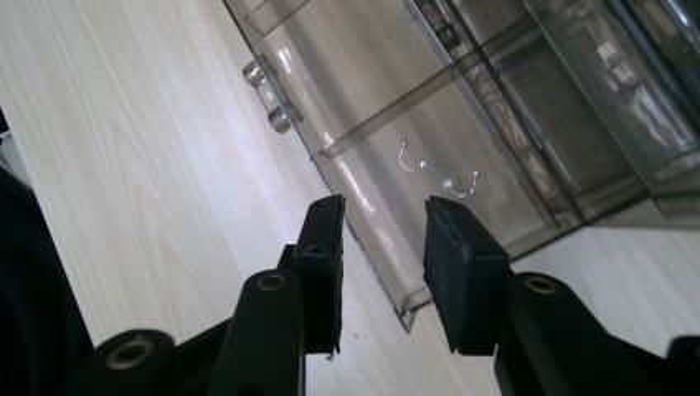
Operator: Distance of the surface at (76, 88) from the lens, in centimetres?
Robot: Around 22.6cm
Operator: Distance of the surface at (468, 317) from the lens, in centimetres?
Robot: Around 7.2cm
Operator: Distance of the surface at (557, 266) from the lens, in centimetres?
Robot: Around 17.3cm
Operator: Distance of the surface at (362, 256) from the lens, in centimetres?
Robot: Around 19.1cm
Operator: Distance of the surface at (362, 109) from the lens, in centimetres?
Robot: Around 19.4cm
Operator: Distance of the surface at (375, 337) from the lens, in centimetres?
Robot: Around 18.7cm
